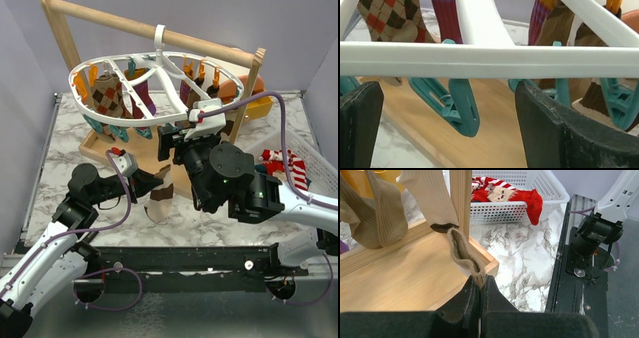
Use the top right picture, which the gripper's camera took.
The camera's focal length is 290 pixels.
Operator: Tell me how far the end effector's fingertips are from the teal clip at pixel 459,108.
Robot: approximately 1.5 cm
